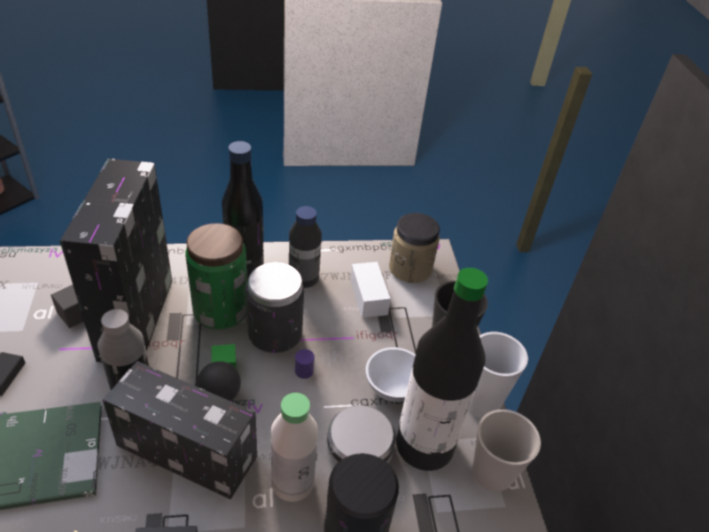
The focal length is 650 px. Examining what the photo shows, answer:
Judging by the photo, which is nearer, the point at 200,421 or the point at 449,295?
the point at 200,421

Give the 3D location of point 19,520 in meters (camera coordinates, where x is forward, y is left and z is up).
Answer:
(0.733, 0.375, -0.285)

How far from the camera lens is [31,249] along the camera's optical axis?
1046 mm

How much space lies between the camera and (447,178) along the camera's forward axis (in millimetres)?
2759

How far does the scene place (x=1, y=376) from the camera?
0.849 m

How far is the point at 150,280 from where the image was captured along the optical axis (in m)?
0.902

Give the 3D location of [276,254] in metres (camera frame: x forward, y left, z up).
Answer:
(1.084, 0.130, 0.018)

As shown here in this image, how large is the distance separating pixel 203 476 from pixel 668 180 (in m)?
0.776

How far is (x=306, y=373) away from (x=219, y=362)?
4.79 inches

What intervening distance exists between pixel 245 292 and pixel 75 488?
13.01 inches

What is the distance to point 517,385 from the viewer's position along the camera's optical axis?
199.5cm

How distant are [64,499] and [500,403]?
0.543 metres

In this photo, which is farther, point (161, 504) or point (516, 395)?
point (516, 395)

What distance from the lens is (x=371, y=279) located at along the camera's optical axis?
39.61 inches

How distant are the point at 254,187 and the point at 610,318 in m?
0.663

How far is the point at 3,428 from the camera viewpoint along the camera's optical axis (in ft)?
2.634

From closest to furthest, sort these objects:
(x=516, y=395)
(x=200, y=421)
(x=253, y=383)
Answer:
(x=200, y=421) → (x=253, y=383) → (x=516, y=395)

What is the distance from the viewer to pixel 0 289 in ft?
3.214

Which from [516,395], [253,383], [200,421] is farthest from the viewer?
[516,395]

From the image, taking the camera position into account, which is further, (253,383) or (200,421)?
(253,383)

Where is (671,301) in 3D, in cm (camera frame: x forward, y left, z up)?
(97.9, -47.4, -5.4)

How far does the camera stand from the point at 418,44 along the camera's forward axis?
95.53 inches

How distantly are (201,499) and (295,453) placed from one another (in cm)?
15.2
